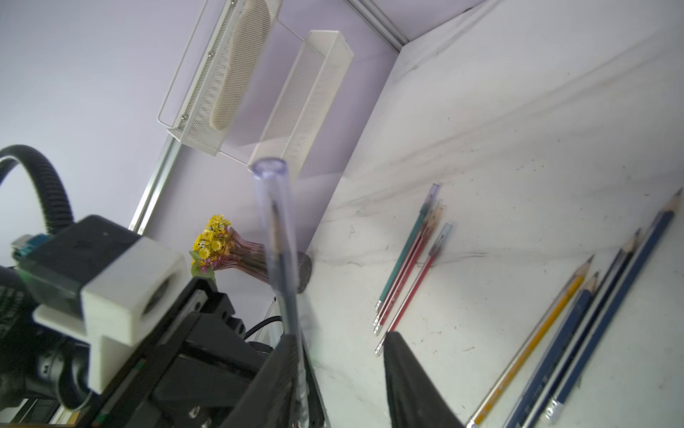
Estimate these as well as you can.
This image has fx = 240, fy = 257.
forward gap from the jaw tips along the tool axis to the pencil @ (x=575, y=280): 4 inches
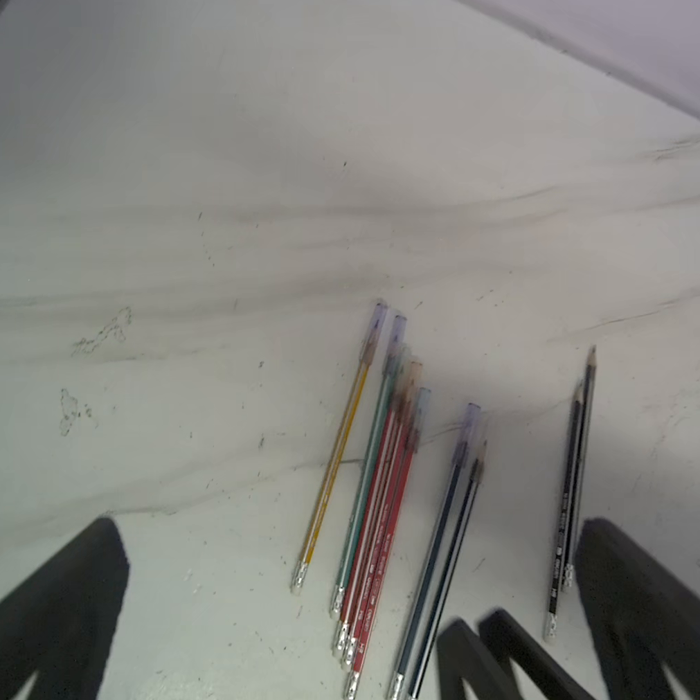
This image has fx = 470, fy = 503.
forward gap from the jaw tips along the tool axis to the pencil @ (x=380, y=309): 11 inches
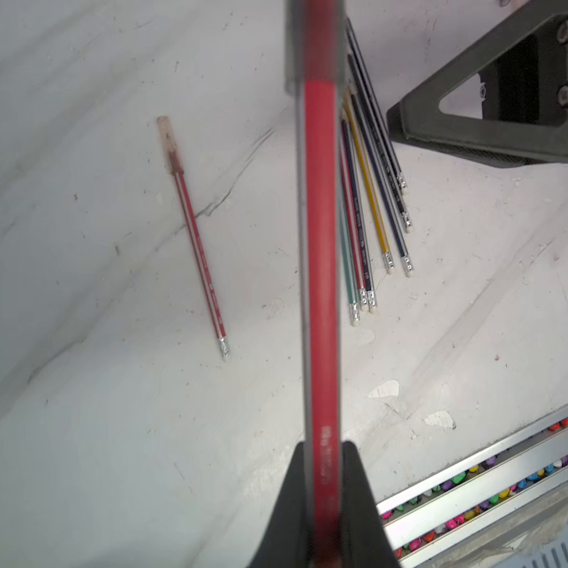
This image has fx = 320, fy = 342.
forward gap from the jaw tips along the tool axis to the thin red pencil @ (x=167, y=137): 9 inches
